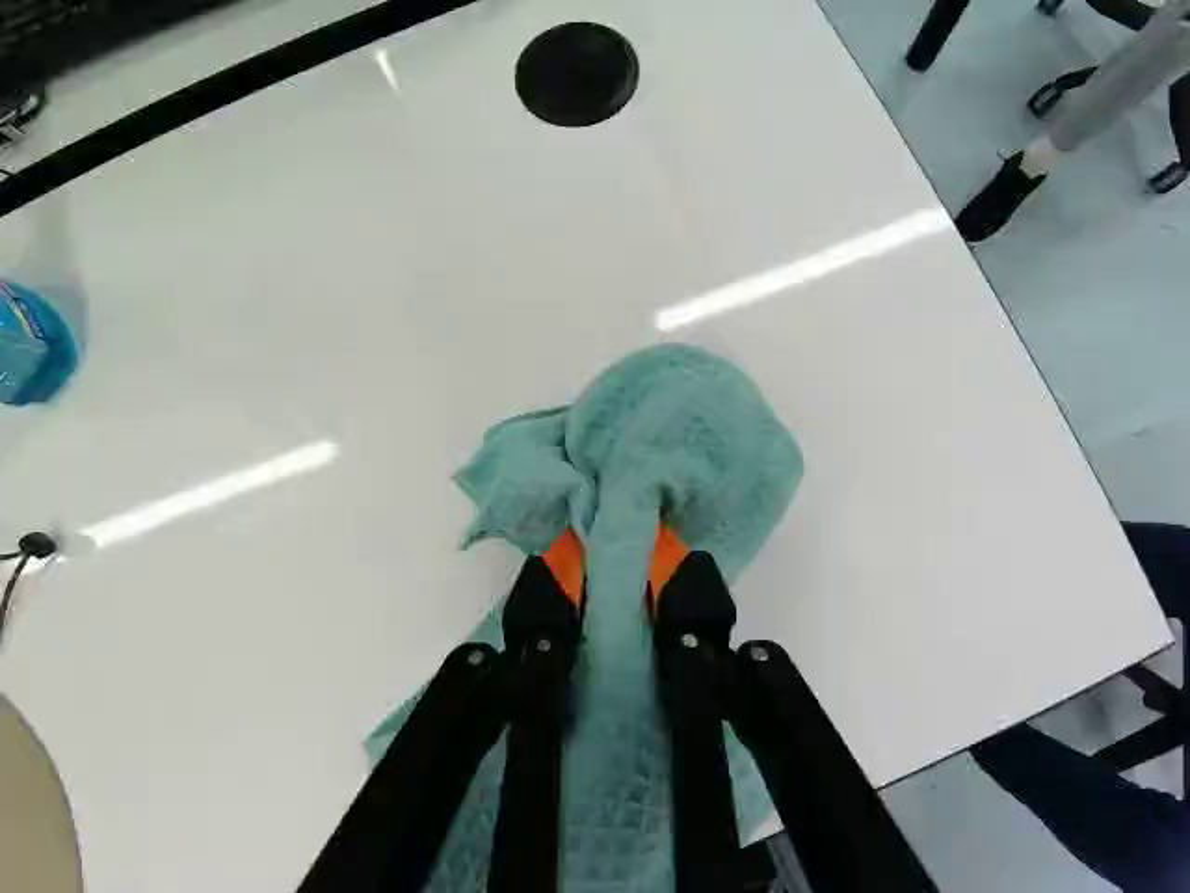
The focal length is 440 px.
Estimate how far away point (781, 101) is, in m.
0.312
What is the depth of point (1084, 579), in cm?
26.0
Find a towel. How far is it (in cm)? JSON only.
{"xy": [672, 438], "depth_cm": 15.1}
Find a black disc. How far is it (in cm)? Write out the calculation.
Location: (577, 69)
Edge pixels: (515, 74), (638, 74)
Apparent size = 638 - 515 = 123 px
Real size ~ 9.0 cm
Distance from the camera = focal length * real size / apparent size = 440 * 9.0 / 123 = 32.2 cm
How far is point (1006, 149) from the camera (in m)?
1.185
